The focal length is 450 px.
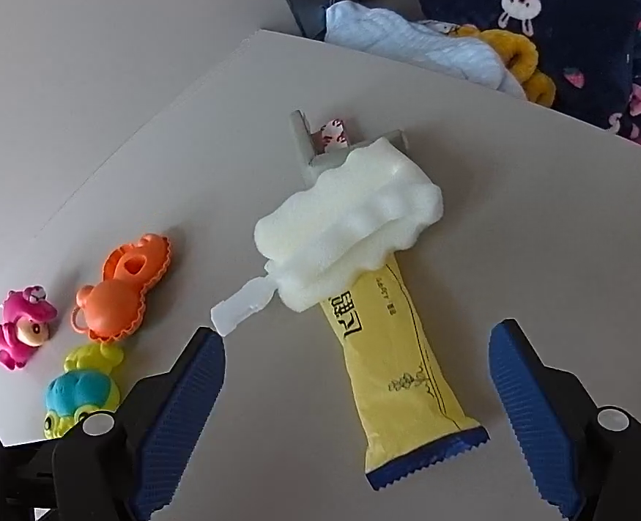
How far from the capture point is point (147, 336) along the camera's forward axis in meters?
0.255

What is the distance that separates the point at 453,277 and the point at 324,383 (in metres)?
0.077

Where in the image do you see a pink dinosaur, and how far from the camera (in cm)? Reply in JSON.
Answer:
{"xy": [20, 319], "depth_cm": 26.5}

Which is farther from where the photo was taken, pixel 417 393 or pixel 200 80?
pixel 200 80

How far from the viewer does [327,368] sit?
20.3 cm

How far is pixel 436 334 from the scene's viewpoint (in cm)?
19.2

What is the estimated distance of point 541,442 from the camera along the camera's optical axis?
0.078 m

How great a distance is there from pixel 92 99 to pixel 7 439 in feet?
0.967

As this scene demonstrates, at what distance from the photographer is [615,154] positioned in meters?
0.197

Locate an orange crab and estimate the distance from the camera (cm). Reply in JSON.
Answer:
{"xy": [125, 283], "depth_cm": 25.2}

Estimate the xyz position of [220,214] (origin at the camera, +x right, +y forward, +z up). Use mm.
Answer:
(-64, 285, 29)

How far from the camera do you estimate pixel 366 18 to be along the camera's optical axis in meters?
0.439

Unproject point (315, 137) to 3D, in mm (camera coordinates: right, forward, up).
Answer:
(-4, 274, 76)

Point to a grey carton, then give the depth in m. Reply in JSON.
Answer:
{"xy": [306, 149], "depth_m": 0.238}

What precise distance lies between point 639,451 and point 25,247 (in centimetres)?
46.7

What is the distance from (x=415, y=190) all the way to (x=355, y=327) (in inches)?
2.47

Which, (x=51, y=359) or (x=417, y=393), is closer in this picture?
(x=417, y=393)

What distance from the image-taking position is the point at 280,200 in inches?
10.63

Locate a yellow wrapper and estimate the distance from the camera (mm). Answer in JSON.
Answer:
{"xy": [401, 376], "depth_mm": 167}

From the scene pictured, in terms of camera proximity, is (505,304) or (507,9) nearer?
(505,304)

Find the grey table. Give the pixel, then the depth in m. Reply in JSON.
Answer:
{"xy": [612, 281], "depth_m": 0.169}

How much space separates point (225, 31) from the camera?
0.399m
